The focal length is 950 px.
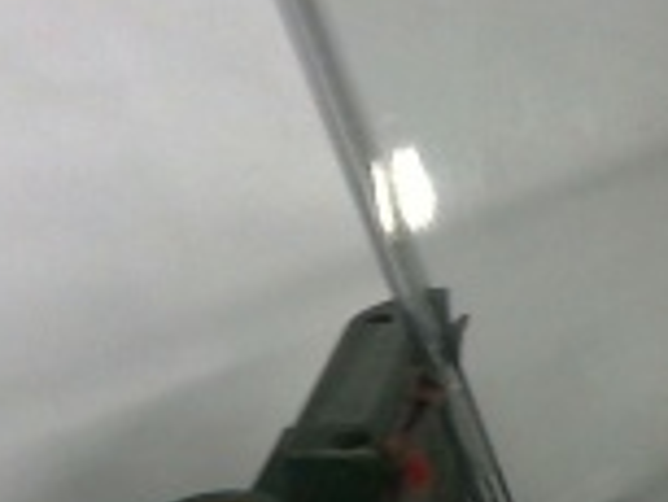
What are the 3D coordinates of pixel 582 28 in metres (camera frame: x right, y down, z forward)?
(0.054, -0.048, 0.204)

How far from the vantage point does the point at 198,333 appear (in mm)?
150

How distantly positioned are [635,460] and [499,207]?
0.055 m

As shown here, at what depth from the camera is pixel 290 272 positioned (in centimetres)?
15.9

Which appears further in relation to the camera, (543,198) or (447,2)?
(447,2)

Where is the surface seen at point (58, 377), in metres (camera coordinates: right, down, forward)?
(-0.037, 0.018, 0.142)

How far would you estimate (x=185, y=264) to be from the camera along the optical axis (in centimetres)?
15.6

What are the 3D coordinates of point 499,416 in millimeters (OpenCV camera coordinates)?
(26, 26, 145)

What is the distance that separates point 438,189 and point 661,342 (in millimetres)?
49

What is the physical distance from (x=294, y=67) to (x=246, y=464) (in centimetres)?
8.0

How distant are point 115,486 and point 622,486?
0.240 feet

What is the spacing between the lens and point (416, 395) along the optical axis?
86 millimetres

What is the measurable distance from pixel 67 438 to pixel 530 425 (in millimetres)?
67

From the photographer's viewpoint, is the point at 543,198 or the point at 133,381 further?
the point at 543,198

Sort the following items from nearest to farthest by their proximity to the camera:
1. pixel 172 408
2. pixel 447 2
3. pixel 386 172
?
pixel 172 408 → pixel 386 172 → pixel 447 2

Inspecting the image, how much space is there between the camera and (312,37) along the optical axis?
0.620 feet

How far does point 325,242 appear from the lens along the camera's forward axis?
164mm

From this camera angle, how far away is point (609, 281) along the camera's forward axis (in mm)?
170

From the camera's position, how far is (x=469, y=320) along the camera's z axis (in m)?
0.159

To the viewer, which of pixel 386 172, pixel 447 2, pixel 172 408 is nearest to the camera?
pixel 172 408

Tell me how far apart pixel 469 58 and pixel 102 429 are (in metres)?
0.103

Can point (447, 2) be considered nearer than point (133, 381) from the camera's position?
No

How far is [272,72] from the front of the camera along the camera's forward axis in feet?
0.599
